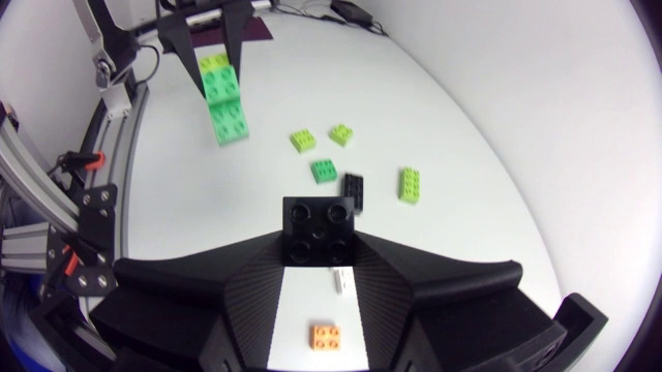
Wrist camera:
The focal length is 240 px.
Check: the black brick at (322, 223) nearer than 210 mm to camera? True or false?
=> true
Check: point (443, 8) nearer than 400 mm to camera? True or false?
=> false
Check: point (507, 65) nearer than 200 mm to camera? True or false?
=> false
Check: point (334, 240) nearer than 50 mm to camera? True or false?
=> false
